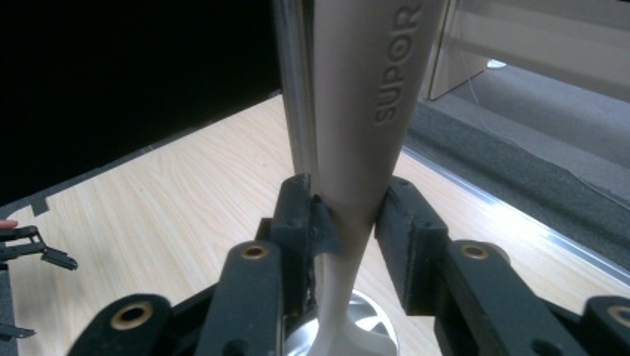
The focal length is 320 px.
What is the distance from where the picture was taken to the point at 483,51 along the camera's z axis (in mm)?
1650

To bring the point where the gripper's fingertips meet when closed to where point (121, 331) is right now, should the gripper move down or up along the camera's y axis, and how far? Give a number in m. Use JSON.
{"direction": "down", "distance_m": 0.018}

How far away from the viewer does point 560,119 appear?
1806mm

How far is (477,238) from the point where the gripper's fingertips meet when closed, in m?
0.41

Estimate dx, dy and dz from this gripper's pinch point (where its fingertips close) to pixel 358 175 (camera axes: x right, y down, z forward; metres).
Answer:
(0.002, -0.007, -0.030)

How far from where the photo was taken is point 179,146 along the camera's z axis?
64.1cm

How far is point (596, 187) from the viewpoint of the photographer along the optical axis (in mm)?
1440

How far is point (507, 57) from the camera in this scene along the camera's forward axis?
1573 millimetres

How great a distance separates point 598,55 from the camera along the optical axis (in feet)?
4.24

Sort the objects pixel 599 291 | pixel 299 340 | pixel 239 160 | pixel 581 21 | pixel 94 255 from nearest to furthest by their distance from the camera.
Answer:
pixel 299 340, pixel 599 291, pixel 94 255, pixel 239 160, pixel 581 21

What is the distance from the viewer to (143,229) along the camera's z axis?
0.49 meters

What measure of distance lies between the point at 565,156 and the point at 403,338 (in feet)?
5.58

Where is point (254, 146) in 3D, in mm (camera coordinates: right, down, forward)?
(-115, -61, 624)

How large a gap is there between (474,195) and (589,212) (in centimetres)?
123.6

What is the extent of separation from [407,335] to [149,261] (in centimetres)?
35.5

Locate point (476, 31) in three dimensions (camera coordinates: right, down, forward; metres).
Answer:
(0.819, -0.740, 1.624)

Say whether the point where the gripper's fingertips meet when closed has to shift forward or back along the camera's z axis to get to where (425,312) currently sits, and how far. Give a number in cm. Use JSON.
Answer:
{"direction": "back", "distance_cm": 3.3}

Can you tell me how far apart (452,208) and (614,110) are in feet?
6.74

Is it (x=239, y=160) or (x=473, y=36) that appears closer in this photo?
(x=239, y=160)

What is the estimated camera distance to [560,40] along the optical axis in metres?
1.36

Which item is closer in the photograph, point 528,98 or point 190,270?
point 190,270

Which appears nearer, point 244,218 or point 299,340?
point 299,340

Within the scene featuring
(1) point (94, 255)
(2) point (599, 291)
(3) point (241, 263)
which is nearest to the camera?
(3) point (241, 263)

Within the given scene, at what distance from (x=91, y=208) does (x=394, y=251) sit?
0.60 m

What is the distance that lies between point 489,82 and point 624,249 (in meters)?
1.29

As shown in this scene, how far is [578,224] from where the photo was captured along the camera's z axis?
130.7 cm

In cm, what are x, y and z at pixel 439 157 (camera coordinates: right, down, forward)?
(63.5, -10.1, 164.5)
